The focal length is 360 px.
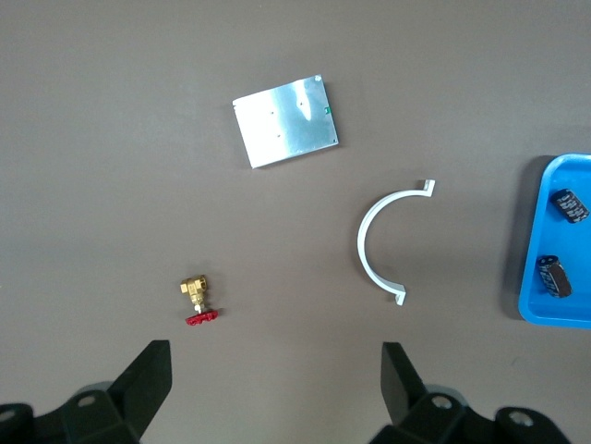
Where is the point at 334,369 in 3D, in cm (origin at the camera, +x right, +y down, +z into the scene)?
(6.2, 24.6, 61.1)

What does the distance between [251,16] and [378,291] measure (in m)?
0.463

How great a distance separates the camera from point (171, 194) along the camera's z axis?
22.38 inches

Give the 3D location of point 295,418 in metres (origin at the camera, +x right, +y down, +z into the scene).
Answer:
(-0.004, 0.341, 0.631)

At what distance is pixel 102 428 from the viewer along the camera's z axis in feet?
0.296

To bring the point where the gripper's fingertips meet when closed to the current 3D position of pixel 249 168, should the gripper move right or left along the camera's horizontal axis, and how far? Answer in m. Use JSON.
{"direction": "left", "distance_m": 0.065}

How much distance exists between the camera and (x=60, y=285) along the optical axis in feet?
1.971

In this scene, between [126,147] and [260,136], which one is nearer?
[260,136]

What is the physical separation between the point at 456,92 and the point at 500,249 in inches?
9.95

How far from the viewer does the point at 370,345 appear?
602 mm

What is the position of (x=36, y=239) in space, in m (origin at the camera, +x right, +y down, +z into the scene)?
(-0.434, 0.022, 0.588)

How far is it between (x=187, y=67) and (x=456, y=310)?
570 mm

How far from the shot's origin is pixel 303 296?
0.591 metres

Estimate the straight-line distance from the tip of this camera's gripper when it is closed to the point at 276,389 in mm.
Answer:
510

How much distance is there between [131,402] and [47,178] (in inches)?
23.09

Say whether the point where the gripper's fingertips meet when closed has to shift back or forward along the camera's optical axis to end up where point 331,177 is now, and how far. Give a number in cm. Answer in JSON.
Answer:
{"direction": "forward", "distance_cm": 39.1}

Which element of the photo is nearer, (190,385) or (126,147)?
(126,147)

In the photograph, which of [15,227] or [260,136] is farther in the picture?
[15,227]

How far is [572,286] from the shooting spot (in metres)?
0.570

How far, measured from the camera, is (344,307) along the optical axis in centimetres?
59.1

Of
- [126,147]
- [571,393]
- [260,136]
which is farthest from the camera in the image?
[571,393]

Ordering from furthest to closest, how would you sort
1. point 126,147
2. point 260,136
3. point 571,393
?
point 571,393 > point 126,147 > point 260,136

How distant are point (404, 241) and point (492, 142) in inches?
7.84

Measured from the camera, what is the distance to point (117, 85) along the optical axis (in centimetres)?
54.2

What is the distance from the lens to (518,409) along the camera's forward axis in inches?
3.90

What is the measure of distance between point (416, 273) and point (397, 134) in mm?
221

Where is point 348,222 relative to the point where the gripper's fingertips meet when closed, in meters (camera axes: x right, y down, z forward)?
(0.090, -0.068, 0.402)
